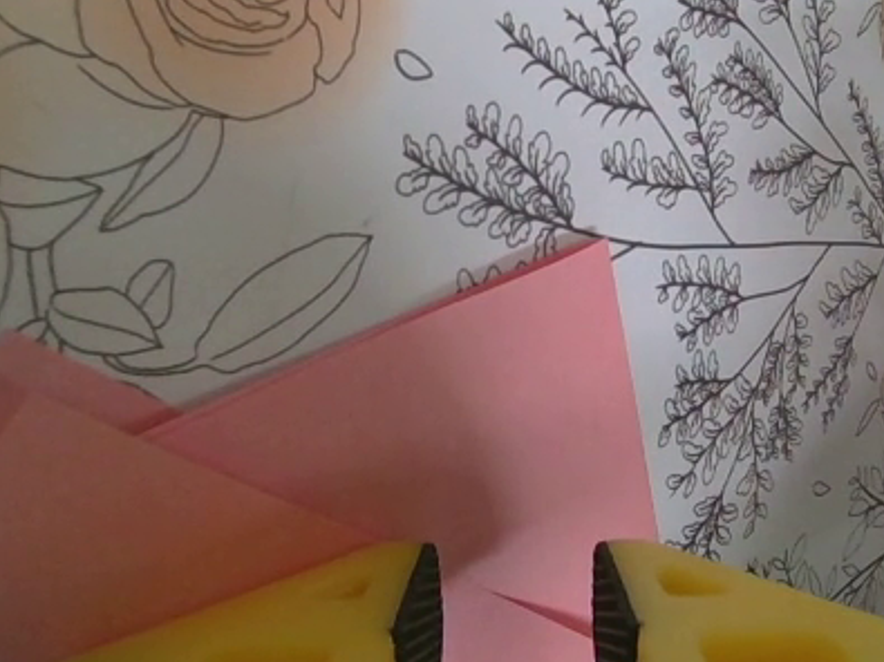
Getting the fingertips onto the pink paper at column 81, row 537 requires moving 3.7 centimeters to the left, 1.8 centimeters up and 1.4 centimeters back.
